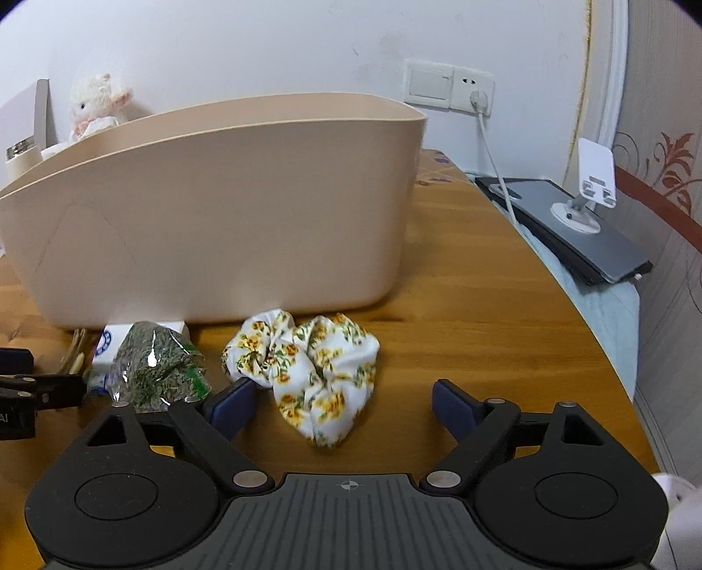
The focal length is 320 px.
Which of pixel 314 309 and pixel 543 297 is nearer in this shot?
pixel 314 309

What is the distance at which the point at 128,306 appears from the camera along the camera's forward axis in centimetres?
16.3

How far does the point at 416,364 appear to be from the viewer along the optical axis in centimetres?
17.7

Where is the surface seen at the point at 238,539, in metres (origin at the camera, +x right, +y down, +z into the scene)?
(-0.017, 0.037, 0.040)

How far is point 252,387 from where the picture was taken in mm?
134

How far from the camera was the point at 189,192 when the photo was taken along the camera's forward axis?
124 mm

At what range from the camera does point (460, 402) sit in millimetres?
108

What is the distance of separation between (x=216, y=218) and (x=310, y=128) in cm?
5.7

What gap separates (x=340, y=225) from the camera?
152mm

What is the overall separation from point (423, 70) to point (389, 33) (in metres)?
0.092

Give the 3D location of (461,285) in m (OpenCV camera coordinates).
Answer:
(0.084, -0.017, 0.233)

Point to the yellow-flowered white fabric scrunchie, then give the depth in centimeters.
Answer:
[307, 368], 14.0 centimeters

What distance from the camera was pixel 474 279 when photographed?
239 mm

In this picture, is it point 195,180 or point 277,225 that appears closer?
point 195,180

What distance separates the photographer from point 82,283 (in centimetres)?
14.5

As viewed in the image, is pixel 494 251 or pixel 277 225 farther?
pixel 494 251

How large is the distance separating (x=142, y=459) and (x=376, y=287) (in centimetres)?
15.5

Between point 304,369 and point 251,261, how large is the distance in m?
0.060
